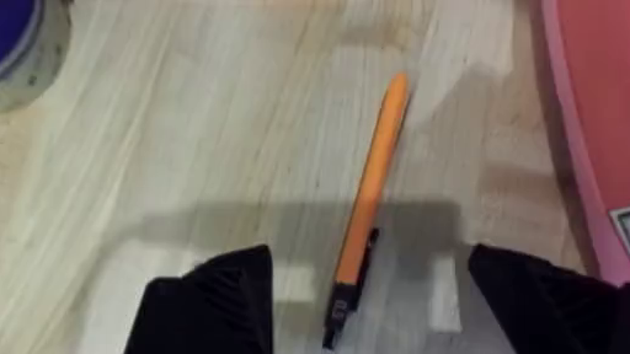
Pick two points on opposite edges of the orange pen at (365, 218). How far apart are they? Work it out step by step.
Physical size ≈ 14.4 cm
Edges: (330, 348), (405, 75)
Apparent size = √((405 - 330)² + (348 - 75)²) = 283 px
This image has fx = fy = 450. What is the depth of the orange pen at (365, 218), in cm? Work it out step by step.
Depth = focal length × physical size / apparent size = 450 × 14.4 / 283 = 22.9 cm
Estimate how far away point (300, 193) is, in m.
0.24
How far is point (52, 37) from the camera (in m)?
0.25
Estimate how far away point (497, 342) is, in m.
0.22
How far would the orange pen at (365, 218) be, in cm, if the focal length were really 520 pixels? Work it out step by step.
Depth = focal length × physical size / apparent size = 520 × 14.4 / 283 = 26.5 cm
